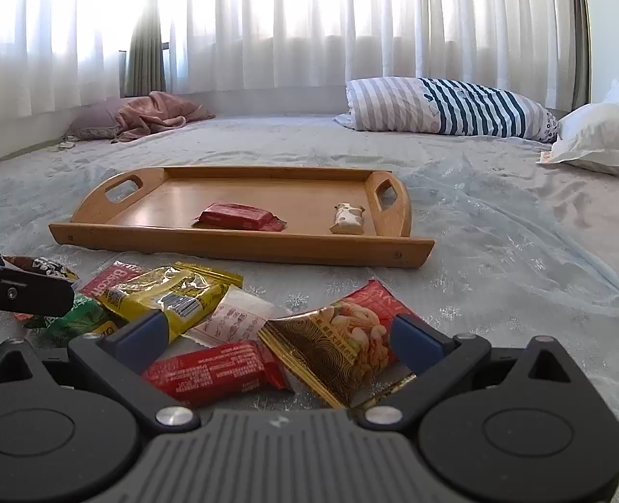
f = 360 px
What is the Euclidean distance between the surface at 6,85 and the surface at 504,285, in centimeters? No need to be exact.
145 cm

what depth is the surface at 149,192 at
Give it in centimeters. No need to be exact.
46 cm

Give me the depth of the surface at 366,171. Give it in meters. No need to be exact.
0.50 m

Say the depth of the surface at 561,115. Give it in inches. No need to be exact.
56 in

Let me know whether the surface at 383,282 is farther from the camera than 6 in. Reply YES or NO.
YES

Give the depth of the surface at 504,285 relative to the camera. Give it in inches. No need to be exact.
10 in

